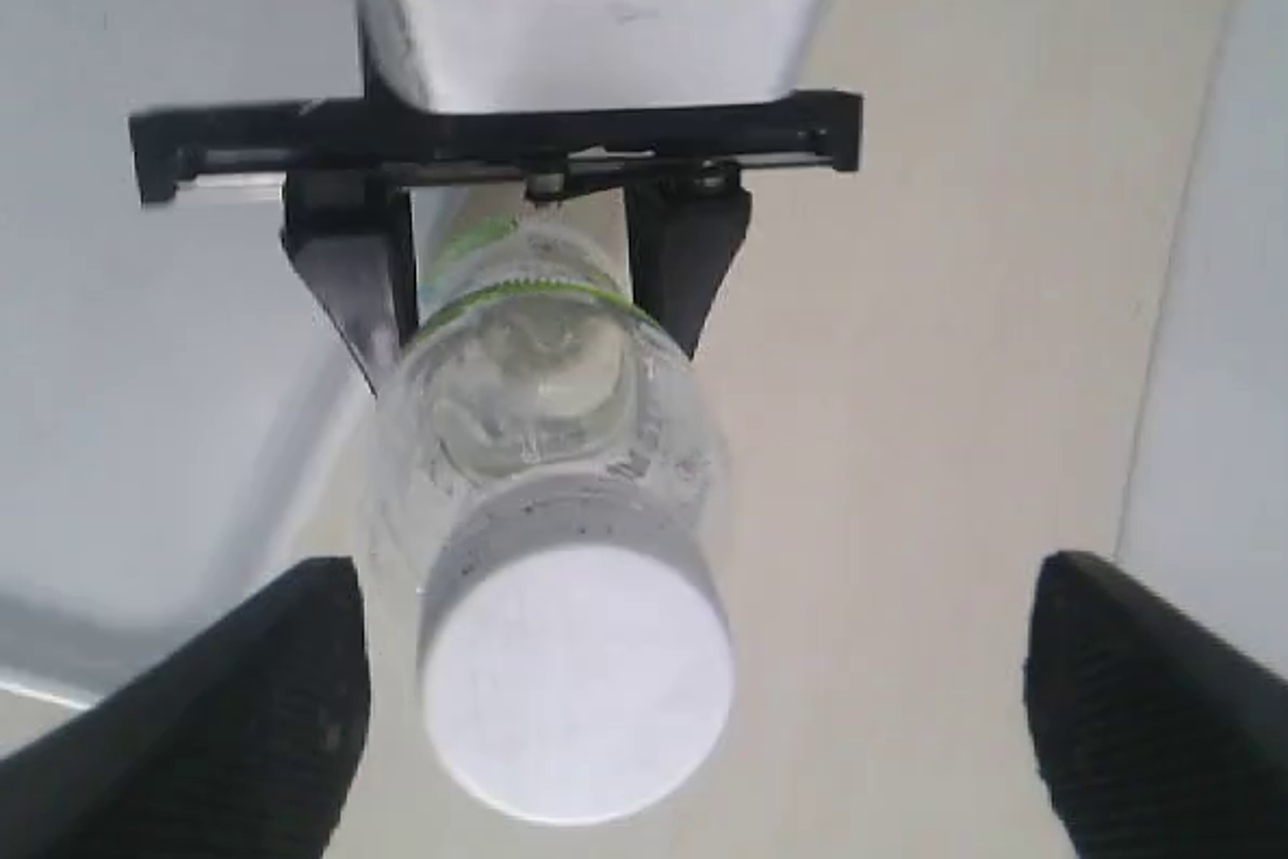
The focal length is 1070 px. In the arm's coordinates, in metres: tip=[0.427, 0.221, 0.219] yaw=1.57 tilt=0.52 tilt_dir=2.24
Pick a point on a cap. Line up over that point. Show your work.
Cap: at (575, 682)
Going straight down, the gripper lands at: (649, 596)
Gap right in the image ≈ -0.008 m
Gap up in the image ≈ -0.011 m
Image right, in the arm's axes = (cos(yaw), sin(yaw)) = (cos(1.57), sin(1.57)) = (0.001, 1.000)
Image up, in the arm's axes = (-sin(yaw), cos(yaw)) = (-1.000, 0.001)
Move = gap right × image right + gap up × image up = -0.008 × (0.001, 1.000) + (-0.011) × (-1.000, 0.001) = (0.011, -0.008) m
Target = tip + move = (0.427, 0.221) + (0.011, -0.008) = (0.438, 0.213) m
Distance to move = √(0.011² + (-0.008)²) = 0.014 m
Lined up before the move (within 0.02 m)? 0.014 < 0.02, so yes
